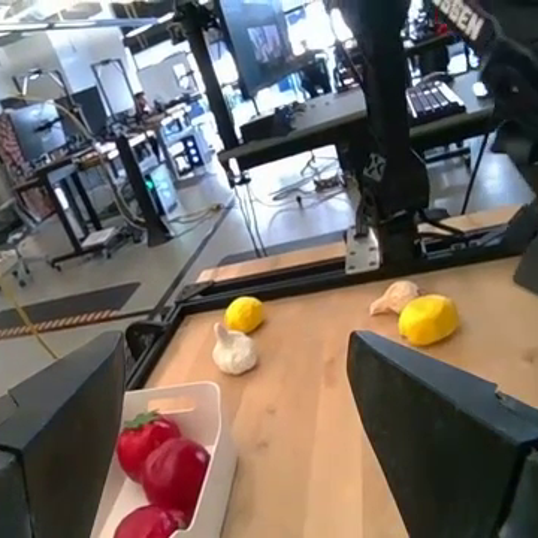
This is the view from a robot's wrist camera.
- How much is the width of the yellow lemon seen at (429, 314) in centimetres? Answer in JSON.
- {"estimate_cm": 6.4}
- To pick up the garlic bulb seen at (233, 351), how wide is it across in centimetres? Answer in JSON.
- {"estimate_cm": 5.4}
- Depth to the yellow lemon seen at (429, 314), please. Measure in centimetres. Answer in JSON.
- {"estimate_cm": 53.4}
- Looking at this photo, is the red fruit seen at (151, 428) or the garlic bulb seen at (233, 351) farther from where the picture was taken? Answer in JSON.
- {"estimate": "garlic bulb"}
